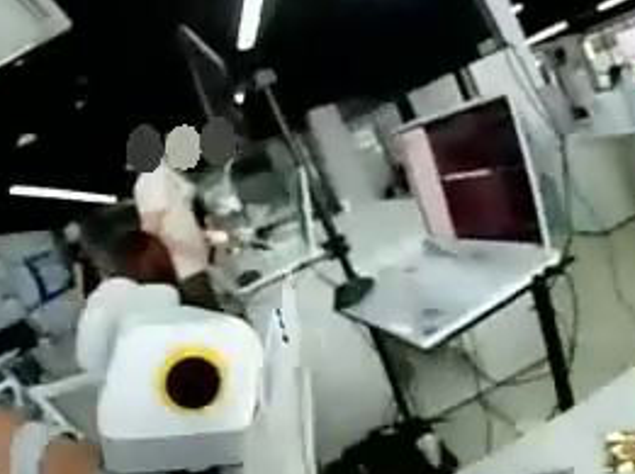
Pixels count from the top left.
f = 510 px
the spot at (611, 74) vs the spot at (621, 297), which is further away The spot at (611, 74)
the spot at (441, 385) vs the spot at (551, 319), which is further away The spot at (441, 385)
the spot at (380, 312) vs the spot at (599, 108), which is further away The spot at (599, 108)
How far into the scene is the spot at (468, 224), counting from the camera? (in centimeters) Around 84cm
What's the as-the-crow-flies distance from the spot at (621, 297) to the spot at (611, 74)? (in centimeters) Around 316cm
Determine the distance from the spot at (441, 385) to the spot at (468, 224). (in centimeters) Around 145cm
